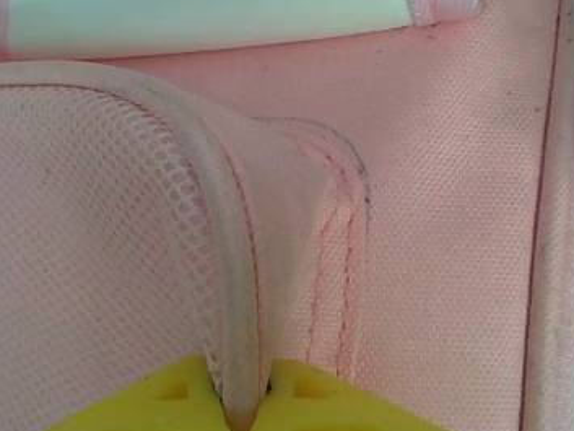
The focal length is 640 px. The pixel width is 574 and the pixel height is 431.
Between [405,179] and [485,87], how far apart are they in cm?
2.2

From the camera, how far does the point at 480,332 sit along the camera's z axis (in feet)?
0.357

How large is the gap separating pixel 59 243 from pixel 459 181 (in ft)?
0.221

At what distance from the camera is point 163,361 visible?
0.308 ft

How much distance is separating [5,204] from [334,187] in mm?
55

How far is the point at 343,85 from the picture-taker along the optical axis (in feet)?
0.393

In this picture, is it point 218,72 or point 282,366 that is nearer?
point 282,366

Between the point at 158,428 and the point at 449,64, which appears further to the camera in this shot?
the point at 449,64

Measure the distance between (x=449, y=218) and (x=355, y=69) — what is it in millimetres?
33

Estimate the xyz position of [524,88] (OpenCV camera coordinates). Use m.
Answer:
(0.041, -0.022, 0.113)

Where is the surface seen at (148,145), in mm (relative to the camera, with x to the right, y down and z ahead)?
(-19, -10, 87)

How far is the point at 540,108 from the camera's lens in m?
0.112

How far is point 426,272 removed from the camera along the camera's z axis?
11.1 centimetres

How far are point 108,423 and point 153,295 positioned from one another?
0.86 inches

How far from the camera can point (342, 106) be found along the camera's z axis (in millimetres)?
118

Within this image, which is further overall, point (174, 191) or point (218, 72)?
point (218, 72)

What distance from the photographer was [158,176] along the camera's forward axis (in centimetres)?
8.5

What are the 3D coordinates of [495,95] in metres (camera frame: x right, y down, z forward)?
(0.036, -0.021, 0.113)

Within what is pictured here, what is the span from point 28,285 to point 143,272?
2.4cm

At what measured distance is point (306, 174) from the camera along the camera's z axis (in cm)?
10.4

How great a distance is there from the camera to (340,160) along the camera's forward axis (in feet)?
0.370
